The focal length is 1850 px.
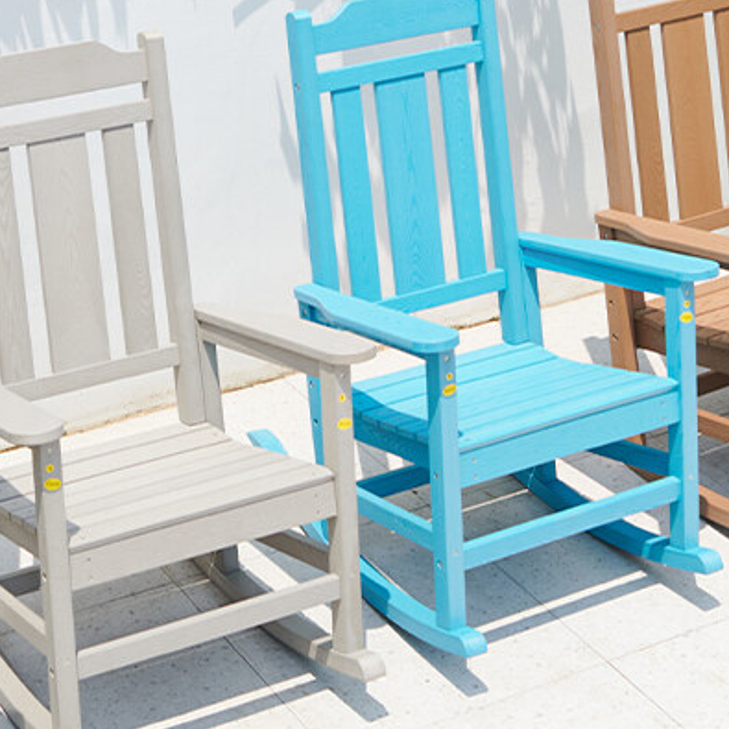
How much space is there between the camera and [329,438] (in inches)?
118

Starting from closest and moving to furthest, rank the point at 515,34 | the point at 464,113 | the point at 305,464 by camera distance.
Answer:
the point at 305,464 → the point at 464,113 → the point at 515,34

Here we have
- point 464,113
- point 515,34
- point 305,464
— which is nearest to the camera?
point 305,464

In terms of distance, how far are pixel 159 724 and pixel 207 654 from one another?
9.4 inches

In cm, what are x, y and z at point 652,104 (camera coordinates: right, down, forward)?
(58, -53, 381)

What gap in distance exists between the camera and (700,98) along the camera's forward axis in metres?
3.89

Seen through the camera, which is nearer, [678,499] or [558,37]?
[678,499]

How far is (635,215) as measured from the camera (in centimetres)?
375

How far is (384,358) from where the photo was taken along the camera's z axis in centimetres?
458

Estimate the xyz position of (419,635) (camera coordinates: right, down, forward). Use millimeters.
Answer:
(96, 473, 3230)

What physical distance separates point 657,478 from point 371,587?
0.68 meters

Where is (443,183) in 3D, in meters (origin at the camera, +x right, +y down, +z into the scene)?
(0.19, -0.44, 4.50)

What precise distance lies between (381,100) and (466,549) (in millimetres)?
892

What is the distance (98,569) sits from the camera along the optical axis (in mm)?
2813

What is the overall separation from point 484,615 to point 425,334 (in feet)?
1.97

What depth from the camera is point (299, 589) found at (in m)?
3.01

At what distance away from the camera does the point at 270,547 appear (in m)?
3.44

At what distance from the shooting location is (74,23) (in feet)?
12.7

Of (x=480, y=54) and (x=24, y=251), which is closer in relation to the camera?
(x=480, y=54)

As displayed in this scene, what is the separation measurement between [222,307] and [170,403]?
1068 millimetres

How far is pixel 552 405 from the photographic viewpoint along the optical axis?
130 inches

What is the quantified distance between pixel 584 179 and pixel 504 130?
3.89 feet

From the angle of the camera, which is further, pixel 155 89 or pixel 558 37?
pixel 558 37
